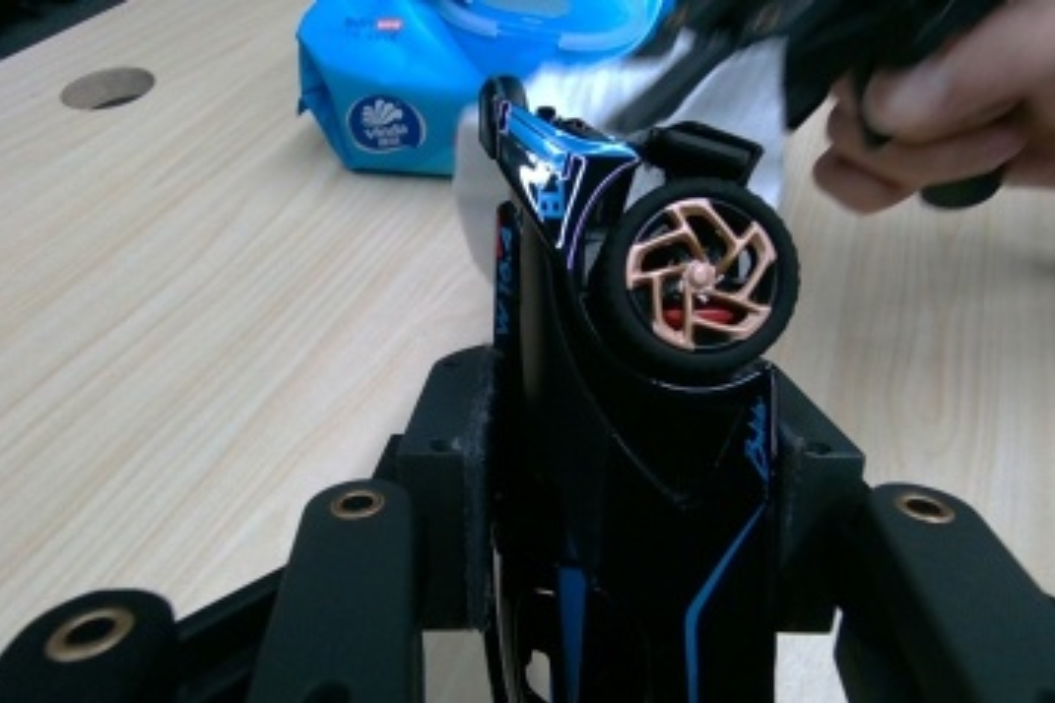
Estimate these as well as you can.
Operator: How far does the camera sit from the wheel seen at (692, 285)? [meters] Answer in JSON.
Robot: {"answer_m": 0.075}
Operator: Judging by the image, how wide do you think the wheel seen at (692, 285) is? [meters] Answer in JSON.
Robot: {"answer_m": 0.024}
